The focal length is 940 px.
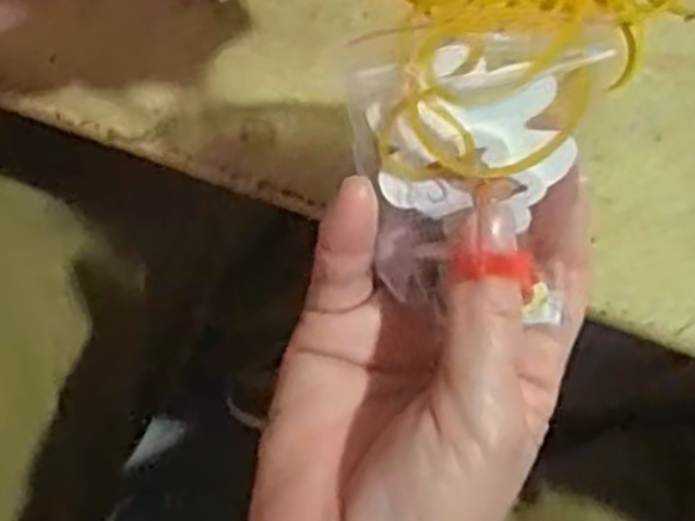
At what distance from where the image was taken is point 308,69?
0.33 m

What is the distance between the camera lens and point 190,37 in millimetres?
337

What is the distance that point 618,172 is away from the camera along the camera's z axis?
0.31 meters

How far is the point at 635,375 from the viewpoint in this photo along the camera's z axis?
645 mm

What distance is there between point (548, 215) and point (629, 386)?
40.6 cm

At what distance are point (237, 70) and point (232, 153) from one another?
1.27 inches

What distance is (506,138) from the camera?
249mm

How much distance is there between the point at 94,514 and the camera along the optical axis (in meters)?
0.51

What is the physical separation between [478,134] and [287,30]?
11.8 cm

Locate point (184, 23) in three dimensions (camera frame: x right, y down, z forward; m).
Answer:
(-0.059, -0.086, 0.339)

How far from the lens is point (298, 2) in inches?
13.40

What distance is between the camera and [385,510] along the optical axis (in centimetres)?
24.9

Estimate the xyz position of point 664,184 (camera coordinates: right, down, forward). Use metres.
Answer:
(0.107, -0.025, 0.310)

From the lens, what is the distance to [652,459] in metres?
0.61

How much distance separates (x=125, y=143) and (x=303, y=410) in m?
0.12

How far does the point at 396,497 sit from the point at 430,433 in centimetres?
1.8

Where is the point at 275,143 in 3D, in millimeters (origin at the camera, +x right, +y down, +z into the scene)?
(-24, -40, 320)

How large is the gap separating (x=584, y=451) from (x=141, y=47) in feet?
1.31
